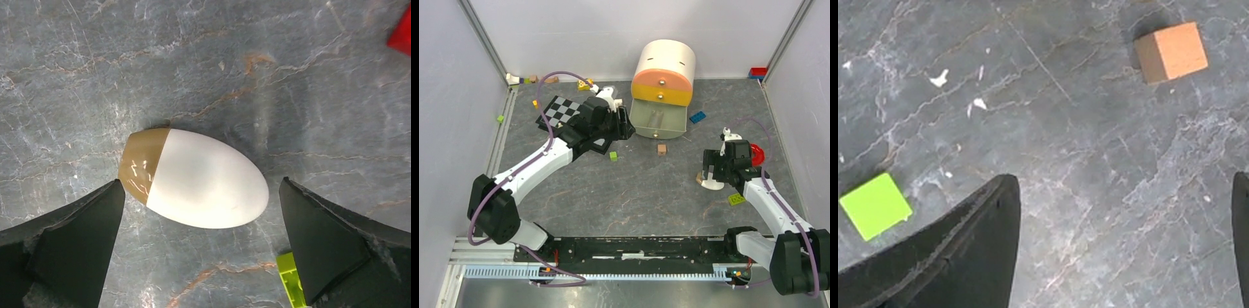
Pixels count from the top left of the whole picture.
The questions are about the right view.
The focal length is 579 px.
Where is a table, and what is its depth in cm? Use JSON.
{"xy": [1090, 125], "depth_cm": 34.9}
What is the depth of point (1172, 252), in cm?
36.6
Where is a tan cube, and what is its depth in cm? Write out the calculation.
Pixel: (1169, 51)
Opposite edges: (1139, 62), (1201, 44)
Size in pixels = √((1201 − 1139)² + (62 − 44)²) = 65 px
Actual size ≈ 3.9 cm
Depth = focal length × actual size / size in pixels = 579 × 3.9 / 65 = 34.7 cm
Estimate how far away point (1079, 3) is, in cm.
35.0
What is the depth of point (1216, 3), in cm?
39.3
